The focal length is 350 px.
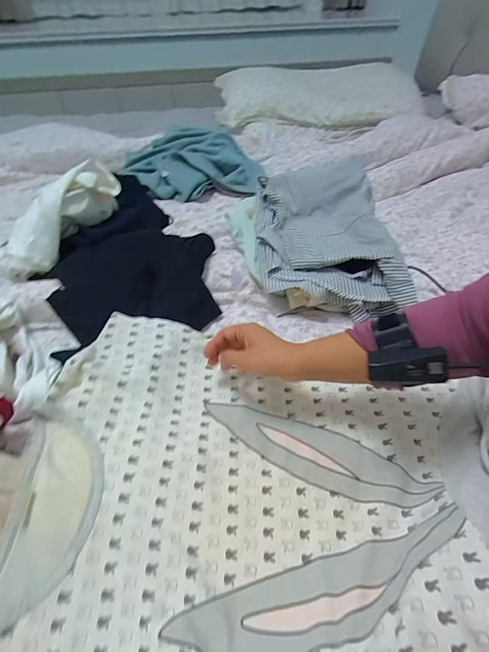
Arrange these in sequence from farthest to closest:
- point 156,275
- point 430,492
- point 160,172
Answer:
point 160,172 → point 156,275 → point 430,492

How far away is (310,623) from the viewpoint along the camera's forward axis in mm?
306

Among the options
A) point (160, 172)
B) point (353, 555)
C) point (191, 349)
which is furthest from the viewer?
point (160, 172)

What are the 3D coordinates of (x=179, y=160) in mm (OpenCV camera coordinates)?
(-167, -426, 892)

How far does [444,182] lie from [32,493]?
107.8 centimetres

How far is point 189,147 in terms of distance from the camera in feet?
3.01

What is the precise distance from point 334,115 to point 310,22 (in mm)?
1243

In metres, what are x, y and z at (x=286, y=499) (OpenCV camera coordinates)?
(0.047, 0.197, 0.395)

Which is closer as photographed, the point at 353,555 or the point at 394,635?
the point at 394,635

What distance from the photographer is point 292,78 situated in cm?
127.4

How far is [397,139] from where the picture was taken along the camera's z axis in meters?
0.97

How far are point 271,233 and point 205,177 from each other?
35.2 cm

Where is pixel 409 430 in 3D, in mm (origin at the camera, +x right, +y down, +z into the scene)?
(214, 136, 450)

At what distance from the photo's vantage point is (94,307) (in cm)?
57.5

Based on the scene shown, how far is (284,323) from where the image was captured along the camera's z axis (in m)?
0.60

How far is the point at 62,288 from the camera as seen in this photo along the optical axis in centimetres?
59.1

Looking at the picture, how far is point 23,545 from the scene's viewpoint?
0.34 m

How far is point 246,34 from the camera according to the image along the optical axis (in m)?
1.84

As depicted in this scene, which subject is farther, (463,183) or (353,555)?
(463,183)

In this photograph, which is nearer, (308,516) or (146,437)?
(308,516)

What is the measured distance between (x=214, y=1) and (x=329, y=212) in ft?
7.59

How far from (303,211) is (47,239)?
0.46m

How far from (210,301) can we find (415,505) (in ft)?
1.36
